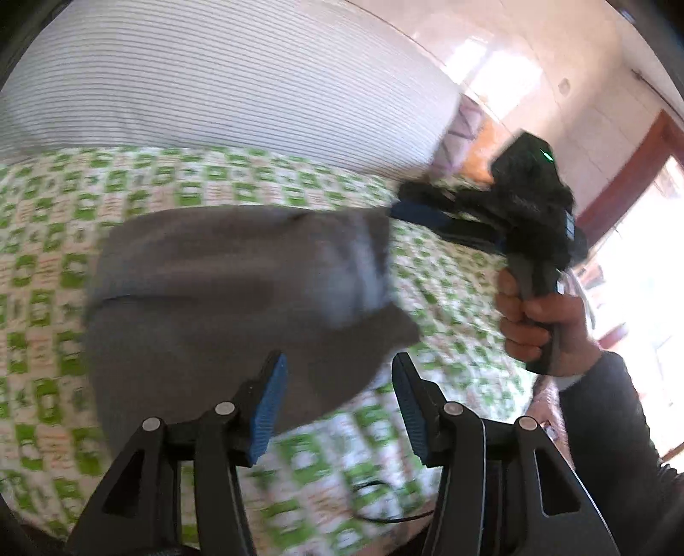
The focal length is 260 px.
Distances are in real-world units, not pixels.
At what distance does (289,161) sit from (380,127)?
25.2 cm

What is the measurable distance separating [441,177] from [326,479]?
79.7 centimetres

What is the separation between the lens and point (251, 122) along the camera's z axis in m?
0.390

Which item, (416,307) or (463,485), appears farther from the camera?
(416,307)

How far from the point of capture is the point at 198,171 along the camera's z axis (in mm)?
297

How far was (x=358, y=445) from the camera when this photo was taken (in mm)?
199

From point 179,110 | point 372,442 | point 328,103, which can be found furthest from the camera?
point 328,103

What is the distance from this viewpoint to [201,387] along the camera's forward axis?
159mm

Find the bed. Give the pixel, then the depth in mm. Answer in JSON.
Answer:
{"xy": [449, 300], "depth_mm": 402}

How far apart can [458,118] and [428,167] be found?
19.1 centimetres

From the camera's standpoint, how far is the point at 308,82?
371 millimetres

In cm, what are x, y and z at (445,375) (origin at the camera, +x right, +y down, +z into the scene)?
(13.0, 10.7, 29.5)

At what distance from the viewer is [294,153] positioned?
482 millimetres

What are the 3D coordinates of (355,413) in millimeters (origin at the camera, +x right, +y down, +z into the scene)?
(13, 112, 218)

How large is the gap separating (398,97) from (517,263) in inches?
19.56

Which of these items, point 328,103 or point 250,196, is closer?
point 250,196

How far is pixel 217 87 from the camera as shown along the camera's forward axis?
0.306 metres

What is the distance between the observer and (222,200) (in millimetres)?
291
